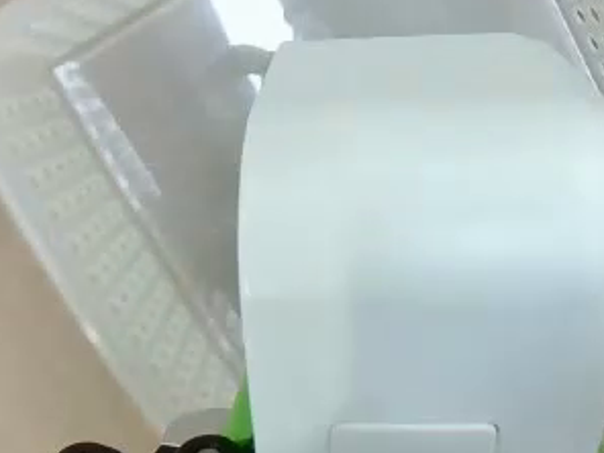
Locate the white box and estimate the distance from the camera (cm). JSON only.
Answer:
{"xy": [439, 233], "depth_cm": 7.3}

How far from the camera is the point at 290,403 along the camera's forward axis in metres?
0.082

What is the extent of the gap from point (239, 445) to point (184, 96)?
193 mm

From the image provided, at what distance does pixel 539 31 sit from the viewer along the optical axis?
27.9 cm

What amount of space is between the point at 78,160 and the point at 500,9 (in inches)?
6.83

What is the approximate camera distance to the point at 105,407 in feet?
1.006

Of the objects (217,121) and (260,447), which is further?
(217,121)

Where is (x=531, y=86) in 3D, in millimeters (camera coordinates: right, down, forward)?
(27, -16, 82)

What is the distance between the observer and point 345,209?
0.074 meters

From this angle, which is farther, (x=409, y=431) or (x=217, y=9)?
(x=217, y=9)

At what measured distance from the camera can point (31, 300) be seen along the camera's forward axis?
296mm

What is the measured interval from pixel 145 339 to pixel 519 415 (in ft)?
0.597

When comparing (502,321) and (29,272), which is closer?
(502,321)

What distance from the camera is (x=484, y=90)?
0.265 ft

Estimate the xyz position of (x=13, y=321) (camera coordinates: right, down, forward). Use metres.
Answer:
(-0.122, 0.042, 0.297)

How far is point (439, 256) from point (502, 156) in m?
0.012

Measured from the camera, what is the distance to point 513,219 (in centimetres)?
7.3

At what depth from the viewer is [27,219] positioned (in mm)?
212
